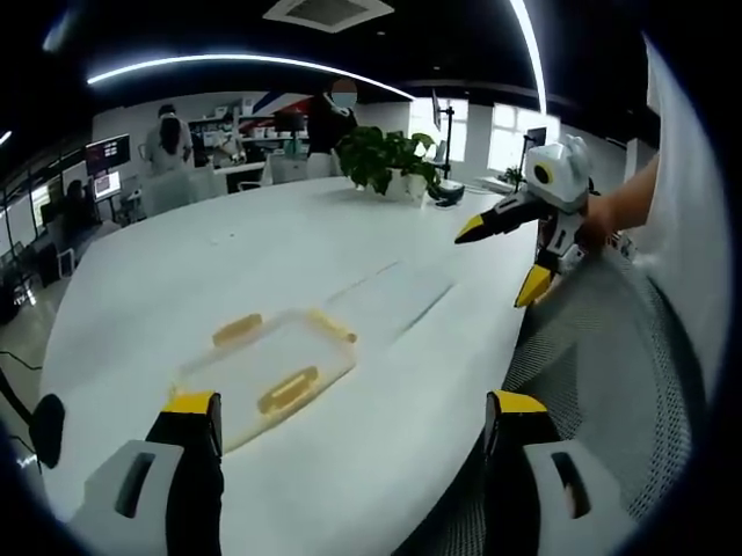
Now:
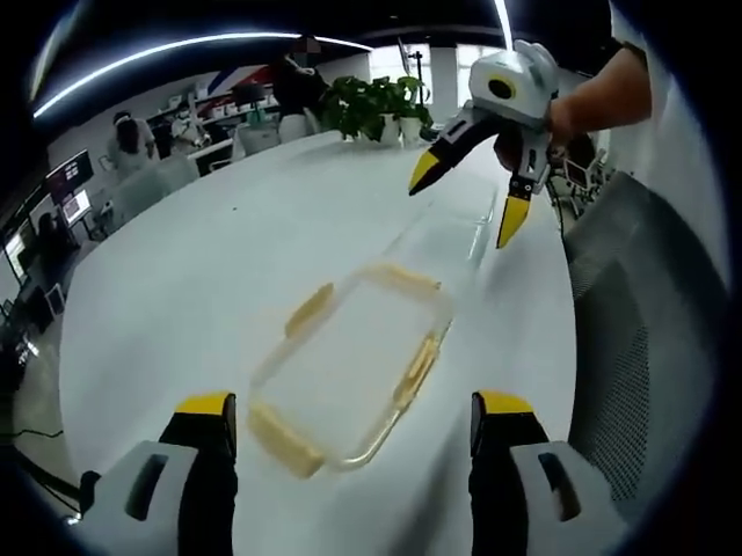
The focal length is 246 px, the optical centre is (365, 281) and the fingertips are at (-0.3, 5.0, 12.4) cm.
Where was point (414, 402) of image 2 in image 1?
[283, 424]
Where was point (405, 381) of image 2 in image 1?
[268, 397]
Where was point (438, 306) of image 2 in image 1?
[345, 355]
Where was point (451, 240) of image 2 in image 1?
[393, 302]
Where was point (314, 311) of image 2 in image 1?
[241, 332]
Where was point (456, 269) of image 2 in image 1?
[381, 327]
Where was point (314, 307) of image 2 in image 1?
[241, 330]
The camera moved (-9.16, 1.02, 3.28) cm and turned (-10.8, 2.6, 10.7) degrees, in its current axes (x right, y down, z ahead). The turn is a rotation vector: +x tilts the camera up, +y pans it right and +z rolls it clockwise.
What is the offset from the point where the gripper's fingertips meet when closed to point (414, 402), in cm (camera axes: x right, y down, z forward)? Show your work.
Match in image 1: (283, 424)
Lens distortion: too large to triangulate
Depth by eye ≈ 15.8 cm
Right of the camera ≈ 3.5 cm
Down from the camera ≈ 8.7 cm
From the fingertips = (right, down, depth) - fingertips = (3.5, 8.7, 15.8) - (-0.3, 5.0, 12.4) = (3.8, 3.7, 3.4) cm
Is that point where the fingertips would close? no
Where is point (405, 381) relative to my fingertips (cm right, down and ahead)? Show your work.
Match in image 1: (268, 397)
Lens distortion: too large to triangulate
Depth by eye ≈ 14.1 cm
Right of the camera ≈ 2.5 cm
Down from the camera ≈ 6.2 cm
From the fingertips = (right, down, depth) - fingertips = (2.5, 6.2, 14.1) - (-0.3, 5.0, 12.4) = (2.8, 1.2, 1.7) cm
Is that point where the fingertips would close? no
